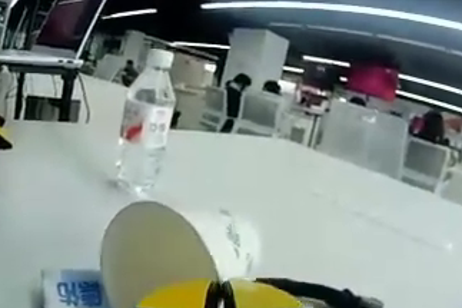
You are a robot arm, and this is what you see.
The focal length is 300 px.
- Depth to the white strip seen at (449,25), please. Round it.
- About 119 inches
- What is the distance between the camera and the paper cup? Round it.
- About 5 inches
- The bottle or the laptop: which one is farther away from the camera?
- The laptop
- Actual length of the bottle, please. Round it.
- About 7 inches
- To grasp the bottle, what opening width is needed? Round it.
- About 2 inches
